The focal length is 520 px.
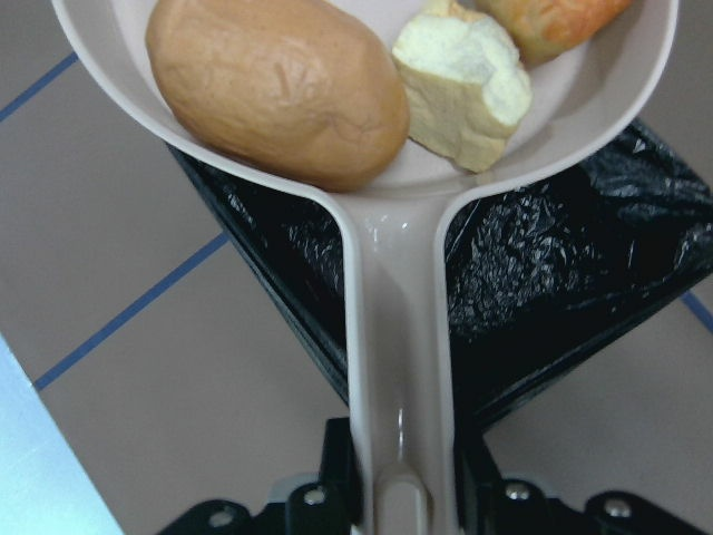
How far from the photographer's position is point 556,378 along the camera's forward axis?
0.305m

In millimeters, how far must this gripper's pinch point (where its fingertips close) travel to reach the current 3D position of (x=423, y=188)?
89

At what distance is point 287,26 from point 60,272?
0.396 m

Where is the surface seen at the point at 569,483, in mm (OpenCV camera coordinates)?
(156, 158, 382)

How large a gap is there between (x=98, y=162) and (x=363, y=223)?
0.405 m

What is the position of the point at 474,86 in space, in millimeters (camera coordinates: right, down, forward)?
(40, -64, 180)

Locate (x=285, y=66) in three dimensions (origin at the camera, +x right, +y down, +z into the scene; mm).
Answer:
(-22, -61, 154)

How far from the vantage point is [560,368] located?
0.306 m

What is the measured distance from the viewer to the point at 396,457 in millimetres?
142

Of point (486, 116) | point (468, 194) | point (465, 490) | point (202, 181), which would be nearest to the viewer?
point (465, 490)

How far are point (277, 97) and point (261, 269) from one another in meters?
0.190

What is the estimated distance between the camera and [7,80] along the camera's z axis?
49.0 centimetres

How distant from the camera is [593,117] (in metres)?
0.176

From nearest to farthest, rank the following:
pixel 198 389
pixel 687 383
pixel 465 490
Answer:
pixel 465 490
pixel 687 383
pixel 198 389

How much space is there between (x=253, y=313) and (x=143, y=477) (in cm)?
16.3

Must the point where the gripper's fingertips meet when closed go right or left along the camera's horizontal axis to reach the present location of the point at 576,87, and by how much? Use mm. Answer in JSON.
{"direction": "right", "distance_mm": 70}

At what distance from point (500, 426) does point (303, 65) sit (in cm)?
32.4

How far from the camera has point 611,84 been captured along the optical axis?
0.594 ft

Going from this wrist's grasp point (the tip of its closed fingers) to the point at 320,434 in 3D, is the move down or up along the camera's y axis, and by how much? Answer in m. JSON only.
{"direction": "down", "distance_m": 0.073}

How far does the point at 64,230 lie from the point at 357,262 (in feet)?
1.366

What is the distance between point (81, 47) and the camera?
0.502 ft

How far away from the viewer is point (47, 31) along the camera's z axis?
49.2 cm

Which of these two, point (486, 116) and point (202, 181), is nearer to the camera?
point (486, 116)

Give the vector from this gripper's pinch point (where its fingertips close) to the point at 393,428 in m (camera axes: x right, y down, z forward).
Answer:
(-0.003, -0.013, -0.017)

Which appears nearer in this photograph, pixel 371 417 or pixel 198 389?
pixel 371 417

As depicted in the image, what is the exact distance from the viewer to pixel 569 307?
0.327m

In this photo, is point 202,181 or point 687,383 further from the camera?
point 687,383
